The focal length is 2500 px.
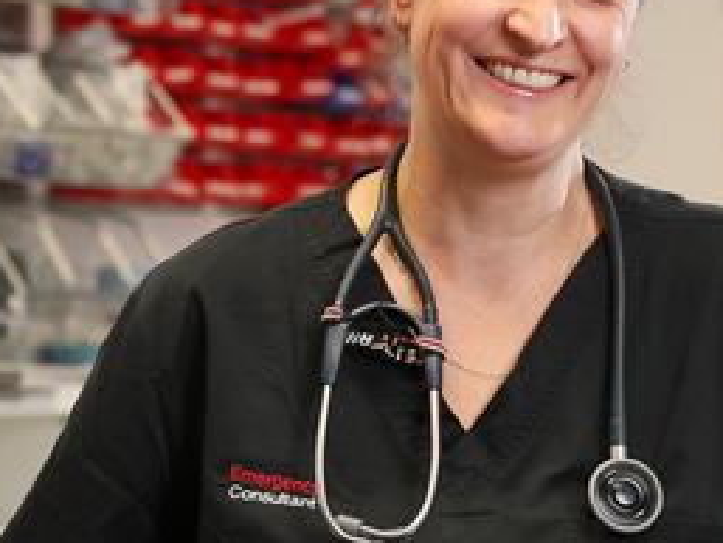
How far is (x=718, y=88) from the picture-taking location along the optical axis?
18.5 ft

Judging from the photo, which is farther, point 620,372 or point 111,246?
point 111,246

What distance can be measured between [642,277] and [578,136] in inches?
4.7

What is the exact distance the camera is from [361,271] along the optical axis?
5.62ft

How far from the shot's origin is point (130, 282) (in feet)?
16.3

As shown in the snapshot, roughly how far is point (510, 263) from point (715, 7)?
13.3 ft

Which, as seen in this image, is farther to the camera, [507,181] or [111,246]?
[111,246]

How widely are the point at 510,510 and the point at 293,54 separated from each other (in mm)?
4011

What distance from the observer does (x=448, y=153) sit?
168cm

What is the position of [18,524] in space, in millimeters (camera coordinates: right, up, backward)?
(-232, -172, -1723)

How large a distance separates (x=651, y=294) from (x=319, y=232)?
24 cm

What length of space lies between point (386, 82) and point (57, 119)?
1101 millimetres

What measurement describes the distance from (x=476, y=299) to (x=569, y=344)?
8cm

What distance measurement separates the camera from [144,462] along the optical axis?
1.68 meters

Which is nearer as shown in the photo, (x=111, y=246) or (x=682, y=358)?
(x=682, y=358)

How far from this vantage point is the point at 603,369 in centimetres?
168

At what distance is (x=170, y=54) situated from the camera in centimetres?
533

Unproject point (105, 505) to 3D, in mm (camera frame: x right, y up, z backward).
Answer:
(-170, -155, -1682)

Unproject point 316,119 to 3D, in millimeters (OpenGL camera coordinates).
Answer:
(-100, 340, -5614)

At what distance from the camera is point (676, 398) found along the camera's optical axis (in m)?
1.67

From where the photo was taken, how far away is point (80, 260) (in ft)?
16.3
